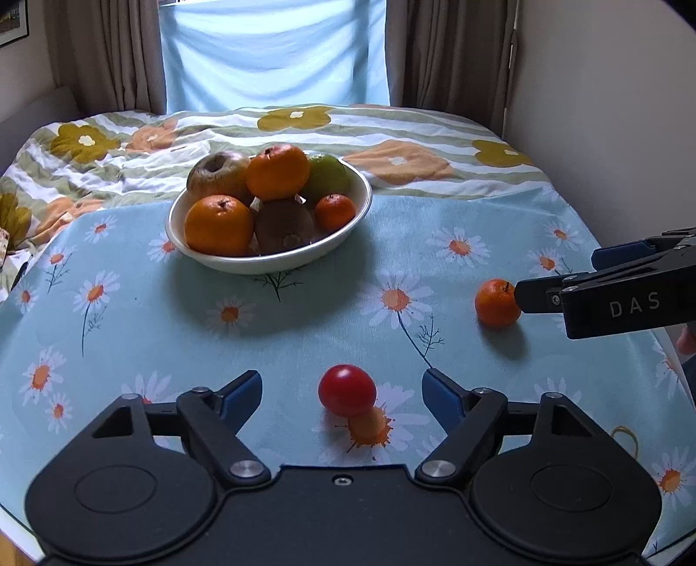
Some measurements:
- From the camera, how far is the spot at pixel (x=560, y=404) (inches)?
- Approx. 3.3 in.
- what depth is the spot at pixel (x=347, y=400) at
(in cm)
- Approx. 14.3 cm.
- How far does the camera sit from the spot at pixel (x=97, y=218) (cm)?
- Approx. 33.9 cm.
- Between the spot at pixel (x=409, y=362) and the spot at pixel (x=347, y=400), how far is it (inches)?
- Approx. 3.2 in.
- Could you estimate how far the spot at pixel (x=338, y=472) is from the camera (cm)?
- Approx. 6.2 cm.
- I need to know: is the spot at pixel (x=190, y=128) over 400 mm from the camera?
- Yes.
